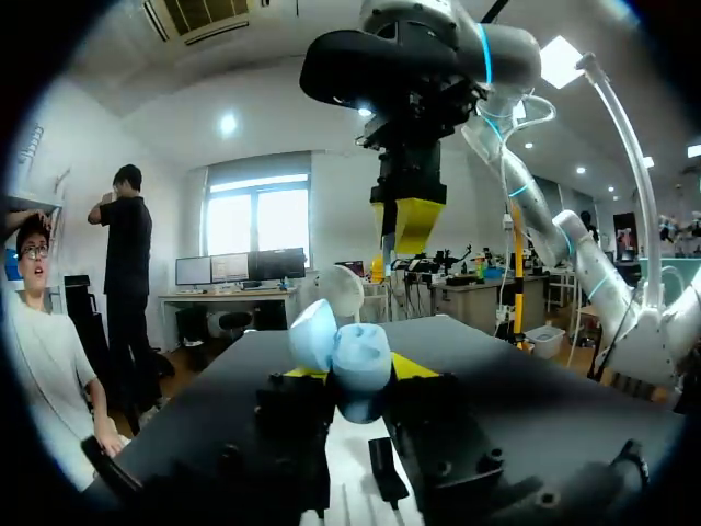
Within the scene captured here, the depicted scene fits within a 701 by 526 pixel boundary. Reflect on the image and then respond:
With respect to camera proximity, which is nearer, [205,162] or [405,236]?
[405,236]

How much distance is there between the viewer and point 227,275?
2274 mm

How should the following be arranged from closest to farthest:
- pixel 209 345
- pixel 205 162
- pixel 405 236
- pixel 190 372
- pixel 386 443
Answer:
pixel 405 236 < pixel 386 443 < pixel 190 372 < pixel 209 345 < pixel 205 162

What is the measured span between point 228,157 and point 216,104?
1.010 metres

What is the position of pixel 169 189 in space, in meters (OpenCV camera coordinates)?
(-2.498, -1.029, 2.097)

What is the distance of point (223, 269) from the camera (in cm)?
227.4

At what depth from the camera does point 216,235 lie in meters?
2.665

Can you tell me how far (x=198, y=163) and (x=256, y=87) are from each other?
63.24 inches

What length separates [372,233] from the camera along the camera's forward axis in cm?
280.4

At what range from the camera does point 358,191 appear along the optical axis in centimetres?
279.2

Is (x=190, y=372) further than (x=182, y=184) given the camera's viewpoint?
No

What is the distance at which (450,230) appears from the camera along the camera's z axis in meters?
2.881

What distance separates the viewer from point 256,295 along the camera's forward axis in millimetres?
1967

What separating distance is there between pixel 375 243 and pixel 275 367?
2.461 meters

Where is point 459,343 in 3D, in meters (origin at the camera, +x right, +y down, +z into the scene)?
(0.234, 0.179, 0.490)

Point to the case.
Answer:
(341, 353)

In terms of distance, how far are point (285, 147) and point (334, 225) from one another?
119.8cm

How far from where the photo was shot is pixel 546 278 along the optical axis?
1.571 m
